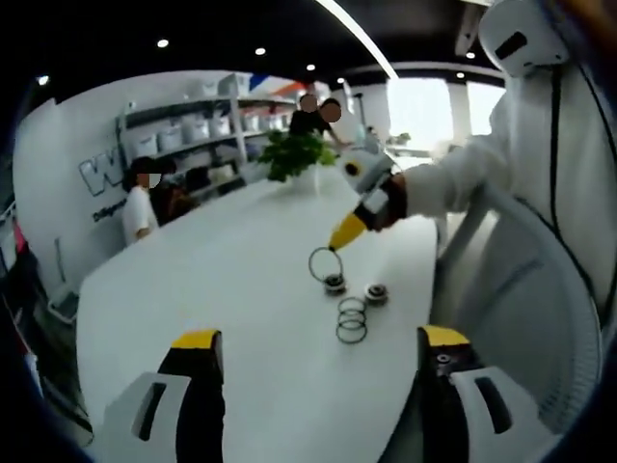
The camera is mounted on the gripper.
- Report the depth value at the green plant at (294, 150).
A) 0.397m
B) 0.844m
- B)
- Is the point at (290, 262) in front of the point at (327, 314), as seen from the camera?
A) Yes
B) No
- B)
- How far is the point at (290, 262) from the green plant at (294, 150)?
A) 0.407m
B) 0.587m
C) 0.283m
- B)
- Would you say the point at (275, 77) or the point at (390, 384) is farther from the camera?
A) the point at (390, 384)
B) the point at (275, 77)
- B)
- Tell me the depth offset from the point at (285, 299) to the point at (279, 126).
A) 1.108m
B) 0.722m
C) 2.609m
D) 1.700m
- C)
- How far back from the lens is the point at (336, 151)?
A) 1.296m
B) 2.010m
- B)
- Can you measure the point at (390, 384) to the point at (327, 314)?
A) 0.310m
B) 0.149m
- B)
